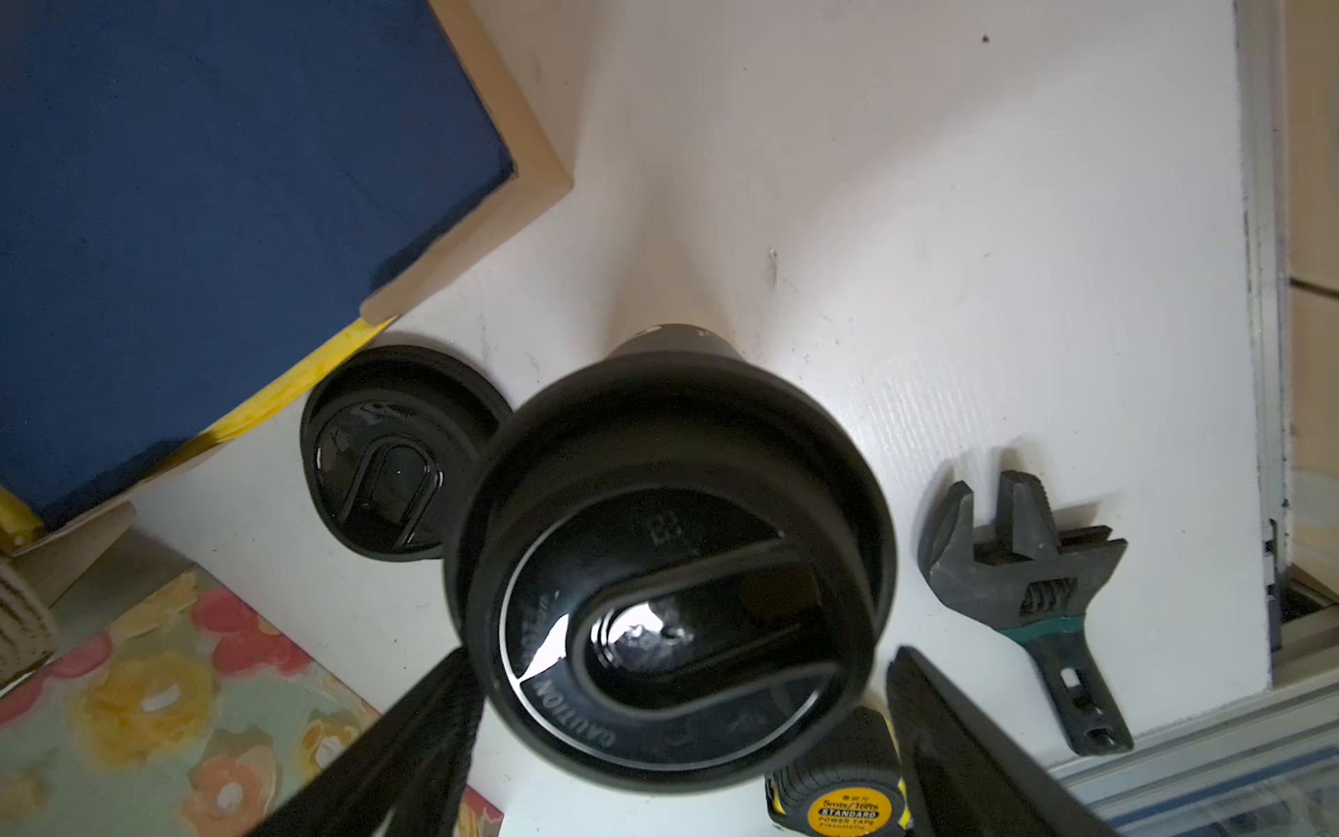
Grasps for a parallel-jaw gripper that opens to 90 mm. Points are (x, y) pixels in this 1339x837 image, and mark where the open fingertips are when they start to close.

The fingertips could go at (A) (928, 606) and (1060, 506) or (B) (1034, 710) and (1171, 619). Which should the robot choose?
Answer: A

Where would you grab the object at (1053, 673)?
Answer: [[982, 672], [1122, 575]]

